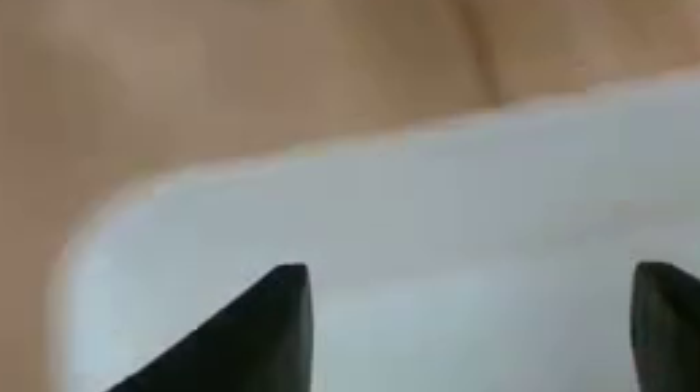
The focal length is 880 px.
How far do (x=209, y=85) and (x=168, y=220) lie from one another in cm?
11.5

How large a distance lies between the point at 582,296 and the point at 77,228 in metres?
0.154

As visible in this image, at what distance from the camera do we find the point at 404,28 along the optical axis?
0.300m

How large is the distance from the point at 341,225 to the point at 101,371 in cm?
6.7

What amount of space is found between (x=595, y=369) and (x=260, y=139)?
0.125 meters

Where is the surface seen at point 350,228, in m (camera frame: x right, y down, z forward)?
(0.000, 0.008, 0.217)

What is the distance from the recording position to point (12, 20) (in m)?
0.309

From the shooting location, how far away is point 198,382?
0.075m

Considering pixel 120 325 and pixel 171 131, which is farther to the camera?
pixel 171 131

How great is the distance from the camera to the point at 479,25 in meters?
0.300

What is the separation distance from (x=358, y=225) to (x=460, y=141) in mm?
39

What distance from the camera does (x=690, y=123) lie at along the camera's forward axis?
20.3 centimetres

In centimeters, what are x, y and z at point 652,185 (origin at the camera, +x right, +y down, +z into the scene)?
(8.0, -0.3, 22.9)

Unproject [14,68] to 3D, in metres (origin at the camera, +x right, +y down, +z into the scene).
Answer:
(-0.112, -0.043, 0.301)

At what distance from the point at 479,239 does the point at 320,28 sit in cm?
10.5

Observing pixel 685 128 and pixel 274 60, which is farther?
pixel 274 60

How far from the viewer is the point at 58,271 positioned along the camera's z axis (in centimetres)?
27.0

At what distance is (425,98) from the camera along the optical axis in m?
0.289

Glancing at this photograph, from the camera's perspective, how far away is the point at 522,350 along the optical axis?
24.9 cm

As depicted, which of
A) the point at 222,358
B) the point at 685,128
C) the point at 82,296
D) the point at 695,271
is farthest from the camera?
the point at 695,271

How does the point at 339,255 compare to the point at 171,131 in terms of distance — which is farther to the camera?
the point at 171,131

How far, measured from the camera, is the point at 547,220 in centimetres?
23.5

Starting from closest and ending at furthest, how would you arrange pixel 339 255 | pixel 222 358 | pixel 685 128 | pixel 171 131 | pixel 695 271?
pixel 222 358, pixel 685 128, pixel 339 255, pixel 695 271, pixel 171 131
